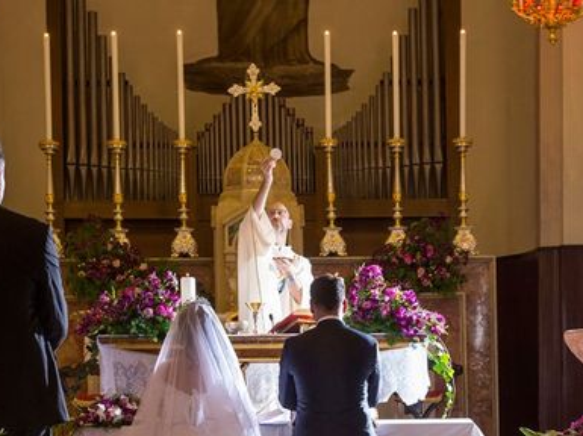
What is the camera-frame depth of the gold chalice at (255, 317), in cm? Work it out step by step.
Edges: (255, 300), (255, 333)
Physical size parallel to the image plane ≈ 23.1 cm
Size in the image = 333 − 300 = 33 px
Focal length ≈ 1380 px
Distance = focal length × physical size ÷ size in the image = 1380 × 23.1 ÷ 33 = 966.0 cm
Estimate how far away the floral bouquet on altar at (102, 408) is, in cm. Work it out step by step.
Edges: (73, 410), (137, 410)
Physical size parallel to the image plane ≈ 36.1 cm
Size in the image = 137 − 73 = 64 px
Distance = focal length × physical size ÷ size in the image = 1380 × 36.1 ÷ 64 = 778.4 cm
